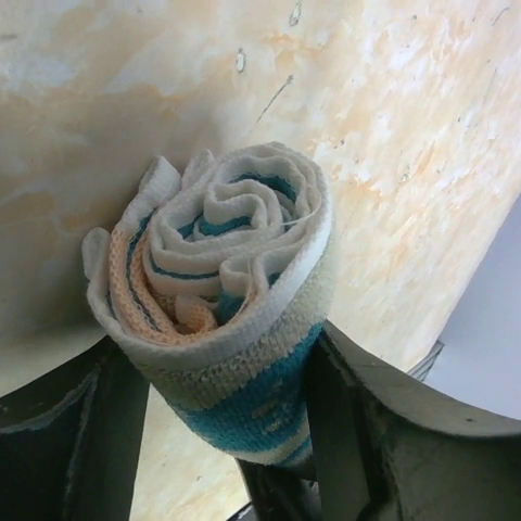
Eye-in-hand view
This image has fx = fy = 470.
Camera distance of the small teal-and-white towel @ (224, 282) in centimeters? 10.1 centimeters
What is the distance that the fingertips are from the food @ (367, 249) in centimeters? Food not found
